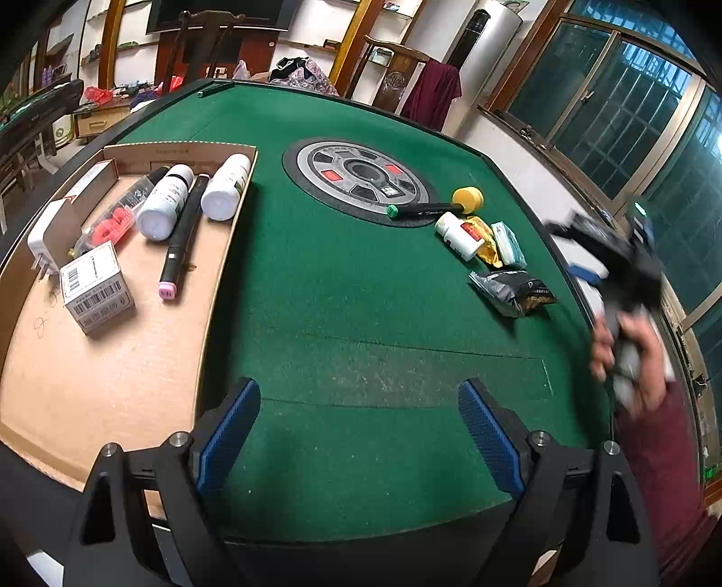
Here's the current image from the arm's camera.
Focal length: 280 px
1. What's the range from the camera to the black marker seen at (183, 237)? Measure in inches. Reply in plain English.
In camera coordinates, the black marker seen at (183, 237) has a depth of 6.7 in.
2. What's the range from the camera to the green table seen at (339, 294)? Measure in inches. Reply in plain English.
In camera coordinates, the green table seen at (339, 294) has a depth of 8.4 in.
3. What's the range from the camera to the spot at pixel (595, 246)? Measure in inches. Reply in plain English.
In camera coordinates, the spot at pixel (595, 246) has a depth of 7.5 in.
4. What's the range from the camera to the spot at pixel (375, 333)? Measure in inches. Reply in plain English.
In camera coordinates, the spot at pixel (375, 333) has a depth of 8.1 in.
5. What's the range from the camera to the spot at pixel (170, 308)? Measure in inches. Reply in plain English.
In camera coordinates, the spot at pixel (170, 308) has a depth of 6.0 in.
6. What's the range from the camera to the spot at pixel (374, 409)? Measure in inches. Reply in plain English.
In camera coordinates, the spot at pixel (374, 409) has a depth of 6.7 in.
